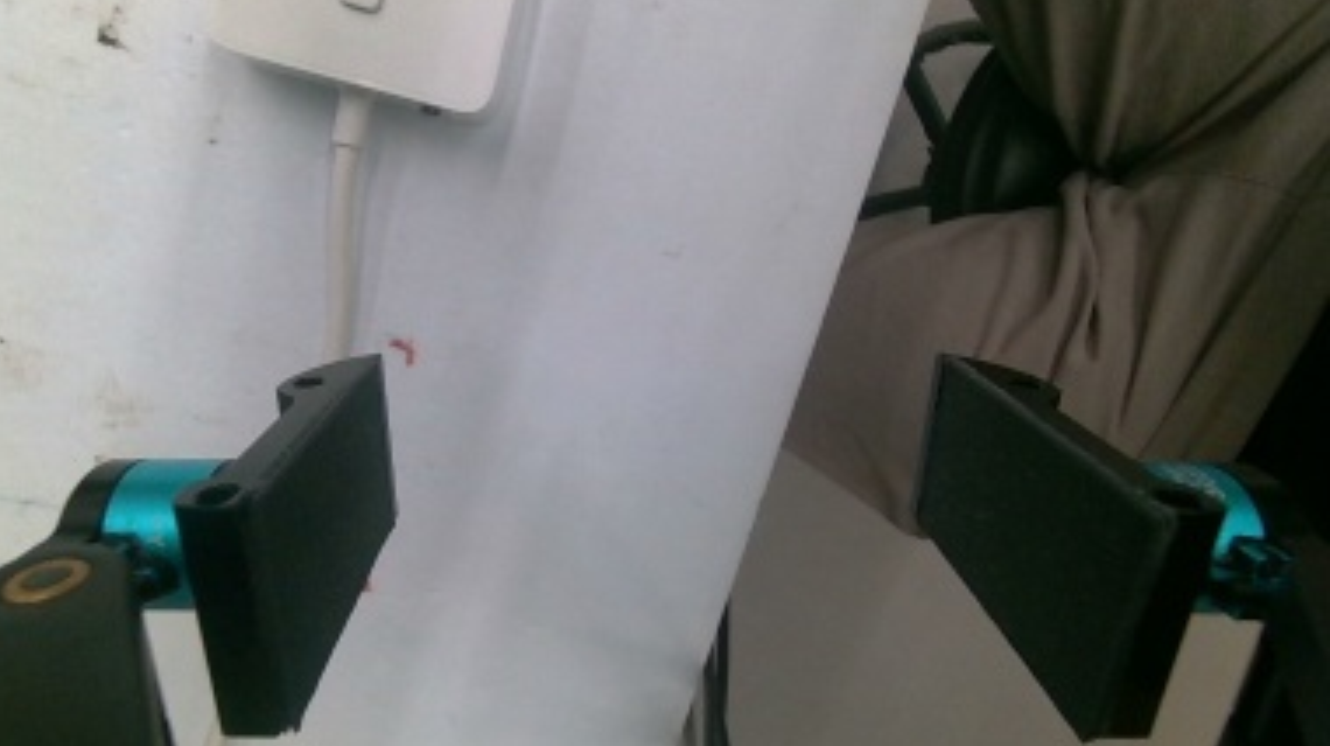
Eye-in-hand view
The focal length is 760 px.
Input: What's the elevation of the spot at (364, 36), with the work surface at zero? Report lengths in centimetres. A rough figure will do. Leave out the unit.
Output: 3
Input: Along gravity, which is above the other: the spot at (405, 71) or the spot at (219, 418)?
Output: spot at (405, 71)
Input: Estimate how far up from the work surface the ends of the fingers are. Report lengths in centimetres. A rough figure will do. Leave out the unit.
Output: 17
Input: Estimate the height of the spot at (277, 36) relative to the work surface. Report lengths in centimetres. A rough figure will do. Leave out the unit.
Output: 3
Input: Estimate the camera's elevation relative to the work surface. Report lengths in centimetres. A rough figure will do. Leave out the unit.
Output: 27
